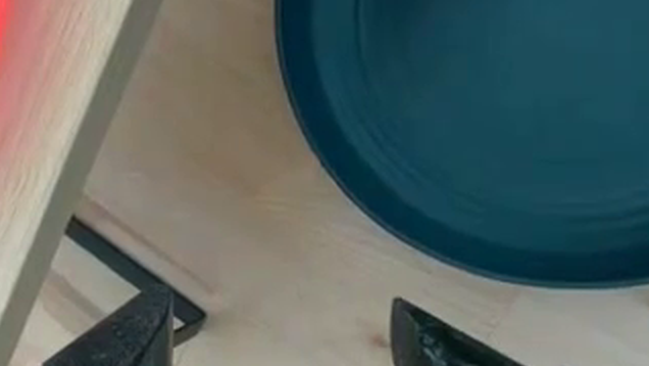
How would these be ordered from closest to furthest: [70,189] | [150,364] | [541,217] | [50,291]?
[150,364] → [70,189] → [541,217] → [50,291]

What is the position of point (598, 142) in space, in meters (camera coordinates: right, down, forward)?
(0.091, -0.014, 0.245)

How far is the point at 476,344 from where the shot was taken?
0.276 feet

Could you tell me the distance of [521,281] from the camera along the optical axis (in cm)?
23.9

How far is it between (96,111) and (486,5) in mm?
158

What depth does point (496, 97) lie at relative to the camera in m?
0.254

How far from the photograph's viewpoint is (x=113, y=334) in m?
0.082

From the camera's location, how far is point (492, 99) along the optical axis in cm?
25.5

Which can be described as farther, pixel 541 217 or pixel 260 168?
pixel 260 168

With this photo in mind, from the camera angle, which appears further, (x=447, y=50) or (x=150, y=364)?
(x=447, y=50)

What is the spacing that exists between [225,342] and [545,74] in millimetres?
172

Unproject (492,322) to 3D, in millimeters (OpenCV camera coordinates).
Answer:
(63, 53, 267)

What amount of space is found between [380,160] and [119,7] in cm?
13.6

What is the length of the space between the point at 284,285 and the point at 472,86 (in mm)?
111

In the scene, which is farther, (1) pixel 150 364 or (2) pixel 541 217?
(2) pixel 541 217

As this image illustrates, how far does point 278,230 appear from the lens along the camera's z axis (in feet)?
0.950

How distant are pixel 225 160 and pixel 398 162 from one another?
8.1cm

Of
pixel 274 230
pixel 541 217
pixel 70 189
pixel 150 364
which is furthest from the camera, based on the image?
pixel 274 230

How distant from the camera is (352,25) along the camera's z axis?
26.4 centimetres

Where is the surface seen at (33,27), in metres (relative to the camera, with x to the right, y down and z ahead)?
(-0.071, -0.038, 0.154)

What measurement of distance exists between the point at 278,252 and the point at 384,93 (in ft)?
0.268

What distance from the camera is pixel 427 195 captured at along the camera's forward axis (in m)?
0.257

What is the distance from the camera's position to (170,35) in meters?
0.303
